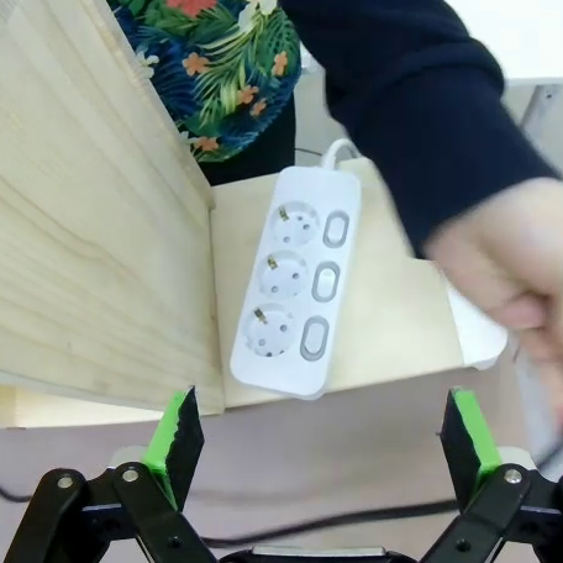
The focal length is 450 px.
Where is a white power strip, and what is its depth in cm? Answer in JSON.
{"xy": [284, 341], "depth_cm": 31.0}
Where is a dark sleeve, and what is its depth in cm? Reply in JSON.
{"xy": [443, 96], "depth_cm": 18.6}
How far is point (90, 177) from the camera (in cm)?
18.0
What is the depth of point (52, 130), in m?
0.149
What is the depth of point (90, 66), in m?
0.181
